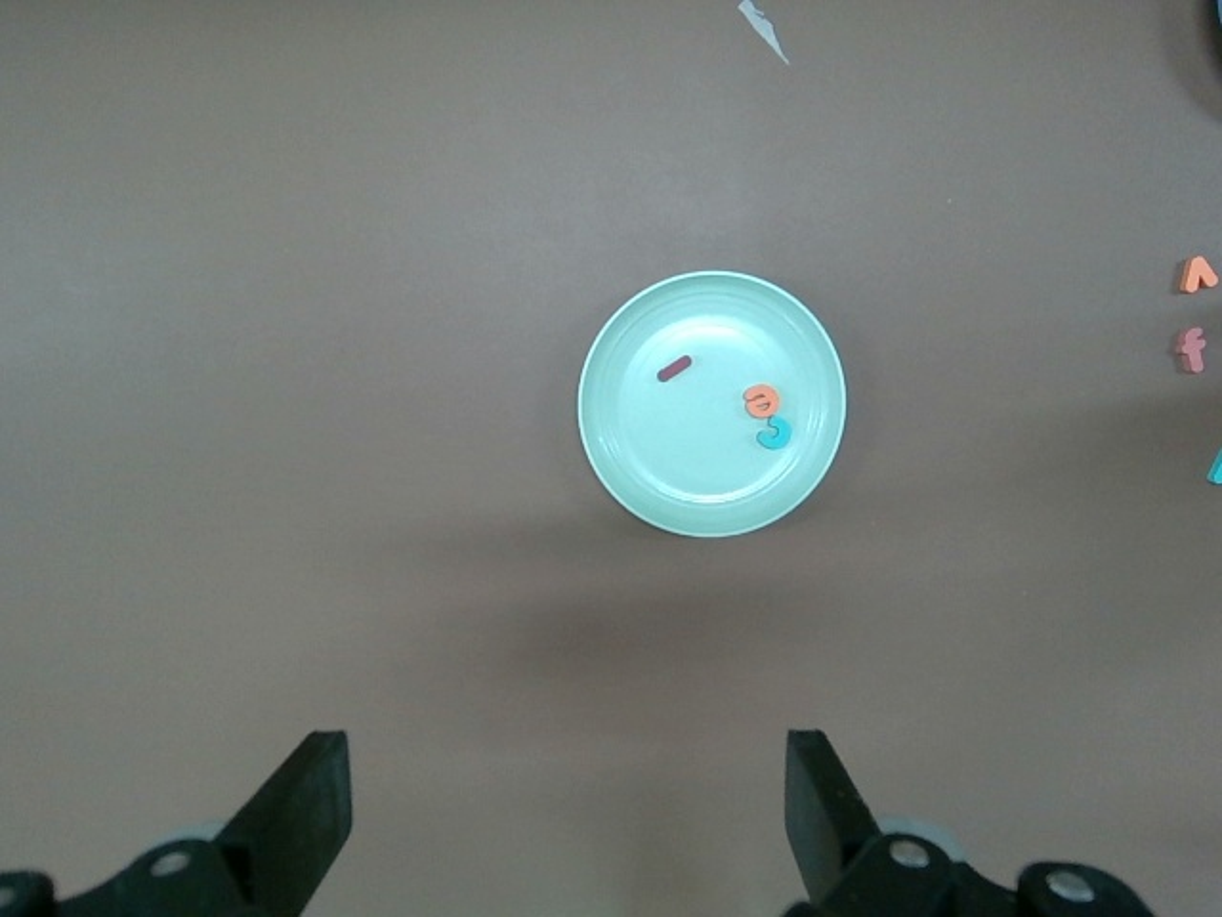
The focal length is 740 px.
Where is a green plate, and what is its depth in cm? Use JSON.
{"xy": [676, 447], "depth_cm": 57.1}
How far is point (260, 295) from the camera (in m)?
0.57
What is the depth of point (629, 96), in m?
0.54
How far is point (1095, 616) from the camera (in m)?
0.59
